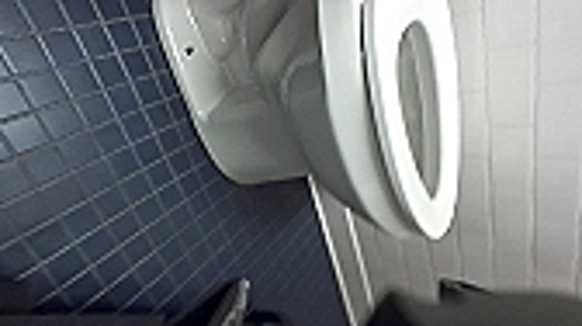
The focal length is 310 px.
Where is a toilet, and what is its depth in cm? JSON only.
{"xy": [316, 81], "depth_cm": 41.0}
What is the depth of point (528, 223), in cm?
70.7
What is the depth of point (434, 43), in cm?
51.7
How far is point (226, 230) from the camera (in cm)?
75.7
